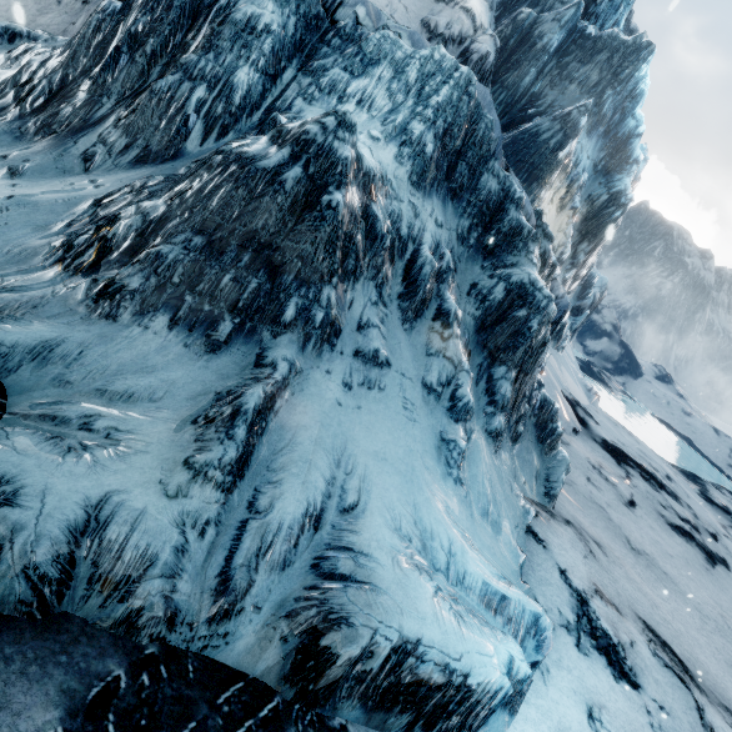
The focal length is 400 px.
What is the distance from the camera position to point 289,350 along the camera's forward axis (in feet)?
14.0

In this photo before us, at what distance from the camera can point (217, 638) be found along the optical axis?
2.84 meters

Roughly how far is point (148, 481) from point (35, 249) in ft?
10.6

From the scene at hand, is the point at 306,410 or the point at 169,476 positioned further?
the point at 306,410

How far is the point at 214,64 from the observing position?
18.5ft

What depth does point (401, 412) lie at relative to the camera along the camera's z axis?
5.03 meters

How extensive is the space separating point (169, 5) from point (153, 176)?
281 cm

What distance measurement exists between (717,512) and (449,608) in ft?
64.5

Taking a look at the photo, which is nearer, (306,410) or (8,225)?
(306,410)

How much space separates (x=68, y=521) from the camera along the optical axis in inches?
98.2

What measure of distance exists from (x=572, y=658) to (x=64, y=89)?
10017mm

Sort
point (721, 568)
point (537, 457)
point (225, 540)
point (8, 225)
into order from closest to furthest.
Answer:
1. point (225, 540)
2. point (8, 225)
3. point (537, 457)
4. point (721, 568)

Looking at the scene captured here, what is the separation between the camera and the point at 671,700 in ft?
16.3

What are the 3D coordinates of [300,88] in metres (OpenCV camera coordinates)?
(-1.00, -4.26, 6.23)

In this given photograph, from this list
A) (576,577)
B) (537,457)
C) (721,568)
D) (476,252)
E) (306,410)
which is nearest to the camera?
(306,410)

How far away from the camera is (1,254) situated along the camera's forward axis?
4.32 metres

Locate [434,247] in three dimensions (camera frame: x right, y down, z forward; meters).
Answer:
(1.09, -1.86, 6.31)

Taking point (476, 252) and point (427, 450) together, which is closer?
point (427, 450)

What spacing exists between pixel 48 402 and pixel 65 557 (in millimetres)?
1354

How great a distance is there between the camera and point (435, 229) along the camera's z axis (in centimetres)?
654

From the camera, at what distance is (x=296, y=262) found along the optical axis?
4.29 m

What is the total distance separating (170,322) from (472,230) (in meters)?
5.43

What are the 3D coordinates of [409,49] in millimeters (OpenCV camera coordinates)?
(711, -5131, 6533)
